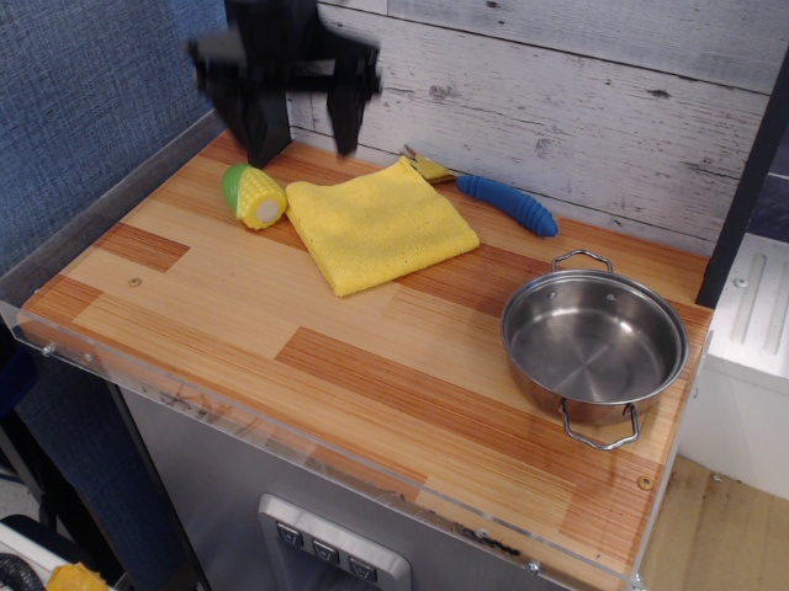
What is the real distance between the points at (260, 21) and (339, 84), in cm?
5.2
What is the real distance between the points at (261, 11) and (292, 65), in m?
0.03
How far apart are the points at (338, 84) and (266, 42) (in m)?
0.04
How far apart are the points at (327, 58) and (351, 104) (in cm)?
2.6
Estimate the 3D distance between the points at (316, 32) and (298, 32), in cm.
2.6
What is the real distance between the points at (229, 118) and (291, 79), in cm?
4.2
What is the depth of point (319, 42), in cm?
38.6
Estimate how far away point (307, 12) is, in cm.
38.0
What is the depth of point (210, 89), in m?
0.40
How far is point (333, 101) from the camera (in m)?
0.39
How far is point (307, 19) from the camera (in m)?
0.38
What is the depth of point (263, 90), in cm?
40.4
